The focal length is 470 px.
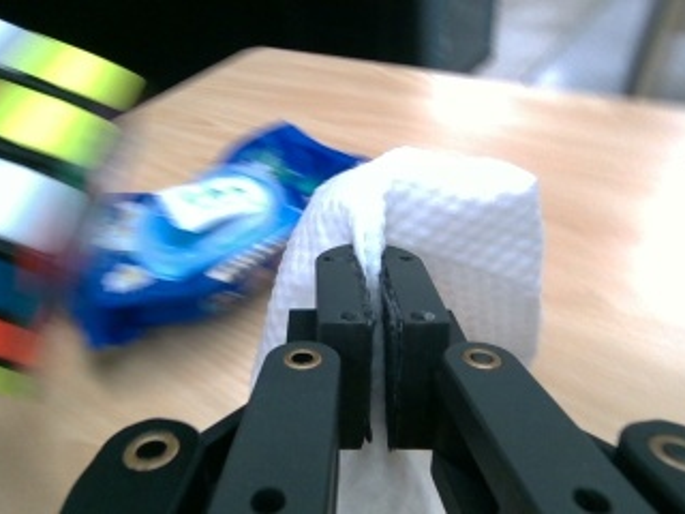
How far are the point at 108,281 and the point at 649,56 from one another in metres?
1.67

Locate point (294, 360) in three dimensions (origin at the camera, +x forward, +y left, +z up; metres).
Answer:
(0.070, 0.007, -0.016)

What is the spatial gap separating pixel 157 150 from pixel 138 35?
0.68m

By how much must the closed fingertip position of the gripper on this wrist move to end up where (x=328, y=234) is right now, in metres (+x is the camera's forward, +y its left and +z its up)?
(0.003, 0.008, 0.012)

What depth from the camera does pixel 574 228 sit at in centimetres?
30.5

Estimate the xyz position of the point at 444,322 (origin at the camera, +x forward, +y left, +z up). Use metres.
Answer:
(0.075, -0.016, -0.010)

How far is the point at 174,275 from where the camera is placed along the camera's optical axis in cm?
26.3

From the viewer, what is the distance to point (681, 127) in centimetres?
37.6

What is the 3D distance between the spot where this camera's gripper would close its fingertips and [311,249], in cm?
1.5

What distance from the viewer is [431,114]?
439 mm

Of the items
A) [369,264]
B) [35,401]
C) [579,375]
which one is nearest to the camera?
[369,264]

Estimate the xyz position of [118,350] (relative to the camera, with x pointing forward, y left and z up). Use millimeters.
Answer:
(272, 134, -56)

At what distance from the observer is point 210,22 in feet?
3.63

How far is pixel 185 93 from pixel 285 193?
1.019 feet

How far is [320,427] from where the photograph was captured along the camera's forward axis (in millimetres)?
56

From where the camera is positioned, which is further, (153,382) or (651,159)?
(651,159)

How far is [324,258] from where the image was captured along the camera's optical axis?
0.319 ft

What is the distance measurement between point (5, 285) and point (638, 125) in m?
0.44

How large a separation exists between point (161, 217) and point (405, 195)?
0.712 feet

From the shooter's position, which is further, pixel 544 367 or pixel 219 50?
pixel 219 50

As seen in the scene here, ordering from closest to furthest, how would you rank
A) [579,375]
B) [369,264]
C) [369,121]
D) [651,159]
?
[369,264], [579,375], [651,159], [369,121]

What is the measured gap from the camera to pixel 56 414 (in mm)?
244

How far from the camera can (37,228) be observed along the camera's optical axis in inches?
2.90

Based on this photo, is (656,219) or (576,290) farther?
(656,219)

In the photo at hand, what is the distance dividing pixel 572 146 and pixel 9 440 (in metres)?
0.42

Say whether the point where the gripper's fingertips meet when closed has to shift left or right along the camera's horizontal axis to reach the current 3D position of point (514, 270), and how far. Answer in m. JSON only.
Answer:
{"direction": "right", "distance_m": 0.040}

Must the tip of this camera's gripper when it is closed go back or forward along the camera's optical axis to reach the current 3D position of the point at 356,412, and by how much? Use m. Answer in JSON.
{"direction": "back", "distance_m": 0.035}
